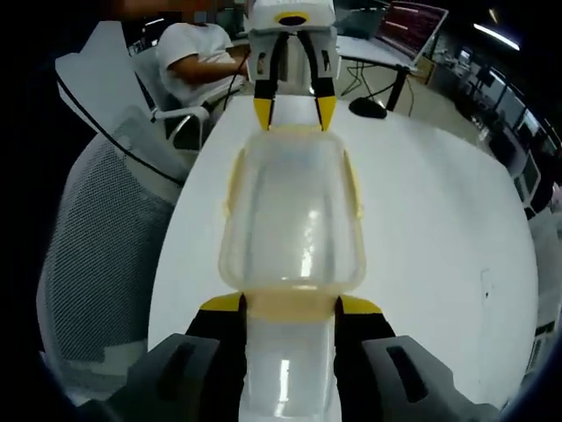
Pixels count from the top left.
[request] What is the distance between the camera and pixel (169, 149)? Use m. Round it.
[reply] About 0.25m.
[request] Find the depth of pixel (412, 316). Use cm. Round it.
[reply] About 18cm.
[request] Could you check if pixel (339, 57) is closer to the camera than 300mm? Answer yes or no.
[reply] Yes.
